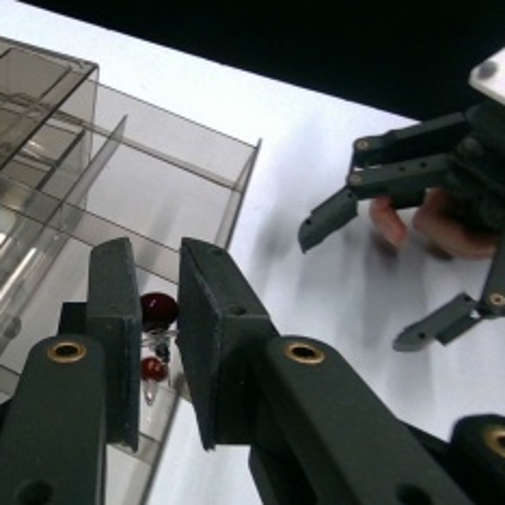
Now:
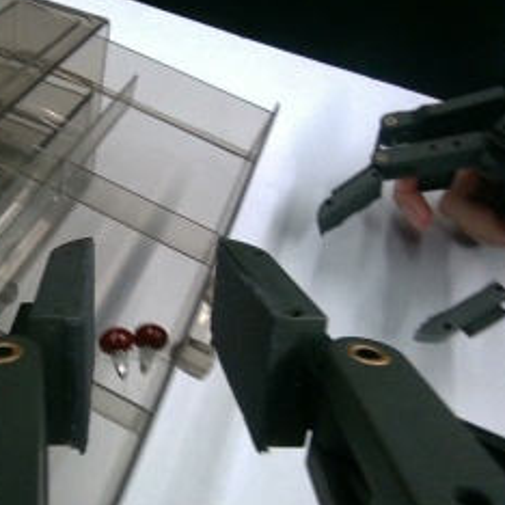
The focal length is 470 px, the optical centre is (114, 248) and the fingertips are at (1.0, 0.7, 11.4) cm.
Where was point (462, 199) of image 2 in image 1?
[433, 216]
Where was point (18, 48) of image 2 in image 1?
[11, 91]
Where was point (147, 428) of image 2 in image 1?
[158, 457]
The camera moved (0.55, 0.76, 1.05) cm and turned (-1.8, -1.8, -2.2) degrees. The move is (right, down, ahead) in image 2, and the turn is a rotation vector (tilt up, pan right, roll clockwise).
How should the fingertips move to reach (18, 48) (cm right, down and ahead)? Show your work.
Same point in image 1: (11, 91)
Lens distortion: small
With the camera's turn undone = (11, 91) rotated by (1.8, 1.8, 2.2) degrees = (32, 72)
Disparity in y = 72 - 48 = 24 px
Pixels from centre = 72 - 248 = -176 px
Depth = (focal length * move down - pixels from centre * move ahead) / disparity = (470 * 0.76 - (-176) * 1.05) / 24 = (357.2 - (-184.8)) / 24 = 542 / 24 = 22.6 cm
Right of the camera = (x - centre x) * depth / focal length = (18 - 114) * 22.6 / 470 = -4.6 cm
Down from the camera = (y - centre y) * depth / focal length = (48 - 248) * 22.6 / 470 = -9.6 cm
From the fingertips = (right, down, depth) - fingertips = (-4.6, -9.6, 22.6) - (1.0, 0.7, 11.4) = (-5.6, -10.3, 11.2) cm
Between the fingers? no
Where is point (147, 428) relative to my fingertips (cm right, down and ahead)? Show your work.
Same point in image 1: (158, 457)
Lens distortion: small
With the camera's turn undone = (158, 457) rotated by (1.8, 1.8, 2.2) degrees = (165, 442)
Disparity in x = 165 - 147 = 18 px
Pixels from centre = 165 - 114 = 51 px
Depth = (focal length * move right - pixels from centre * move ahead) / disparity = (470 * 0.55 - 51 * 1.05) / 18 = (258.5 - 53.55) / 18 = 204.95 / 18 = 11.4 cm
Right of the camera = (x - centre x) * depth / focal length = (147 - 114) * 11.4 / 470 = 0.8 cm
Down from the camera = (y - centre y) * depth / focal length = (428 - 248) * 11.4 / 470 = 4.4 cm
From the fingertips = (right, down, depth) - fingertips = (0.8, 4.4, 11.4) - (1.0, 0.7, 11.4) = (-0.2, 3.7, 0.0) cm
Between the fingers? no
